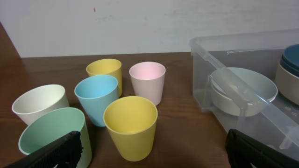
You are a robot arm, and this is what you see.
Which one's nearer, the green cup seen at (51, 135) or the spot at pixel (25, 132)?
The spot at pixel (25, 132)
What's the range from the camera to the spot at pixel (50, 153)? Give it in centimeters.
Approx. 7 centimeters
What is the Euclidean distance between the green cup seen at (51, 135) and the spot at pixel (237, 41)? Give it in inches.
Approx. 16 inches
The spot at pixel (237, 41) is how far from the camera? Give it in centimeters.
Approx. 33 centimeters
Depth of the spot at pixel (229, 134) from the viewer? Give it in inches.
Approx. 3 inches
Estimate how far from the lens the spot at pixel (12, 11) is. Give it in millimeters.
Approx. 509 millimeters
